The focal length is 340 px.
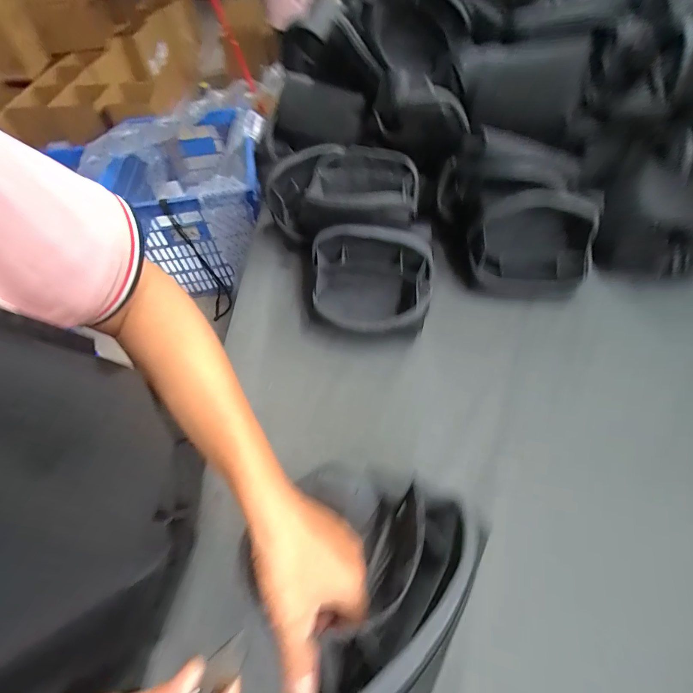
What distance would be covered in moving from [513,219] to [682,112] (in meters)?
0.353

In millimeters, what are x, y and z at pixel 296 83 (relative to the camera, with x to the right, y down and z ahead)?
(-109, -579, 748)

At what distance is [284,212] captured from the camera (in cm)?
60.5

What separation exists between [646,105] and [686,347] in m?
0.385

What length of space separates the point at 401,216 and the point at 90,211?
368mm

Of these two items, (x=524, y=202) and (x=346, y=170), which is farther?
(x=346, y=170)

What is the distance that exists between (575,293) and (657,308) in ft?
0.408

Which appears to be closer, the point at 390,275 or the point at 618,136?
the point at 390,275

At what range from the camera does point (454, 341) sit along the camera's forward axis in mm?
577

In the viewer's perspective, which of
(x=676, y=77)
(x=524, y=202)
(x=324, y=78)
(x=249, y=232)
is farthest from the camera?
(x=249, y=232)

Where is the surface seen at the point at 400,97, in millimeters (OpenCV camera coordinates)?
(97, -444, 603)

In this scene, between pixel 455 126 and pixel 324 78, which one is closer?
pixel 455 126

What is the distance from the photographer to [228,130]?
226.2 centimetres

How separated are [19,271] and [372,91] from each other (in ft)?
2.215

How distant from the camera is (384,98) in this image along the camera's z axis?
0.621 metres

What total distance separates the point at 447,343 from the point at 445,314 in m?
0.052

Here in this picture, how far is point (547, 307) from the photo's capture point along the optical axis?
521mm

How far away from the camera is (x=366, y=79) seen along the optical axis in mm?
644

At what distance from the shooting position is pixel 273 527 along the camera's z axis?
21.2cm

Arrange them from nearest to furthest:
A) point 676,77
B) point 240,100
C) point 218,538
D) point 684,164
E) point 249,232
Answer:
point 218,538, point 676,77, point 684,164, point 249,232, point 240,100

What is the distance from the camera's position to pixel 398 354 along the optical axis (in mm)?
607

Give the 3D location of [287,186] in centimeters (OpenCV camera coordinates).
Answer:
(-10.7, -28.8, 61.1)

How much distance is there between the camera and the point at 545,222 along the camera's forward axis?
46.0 cm
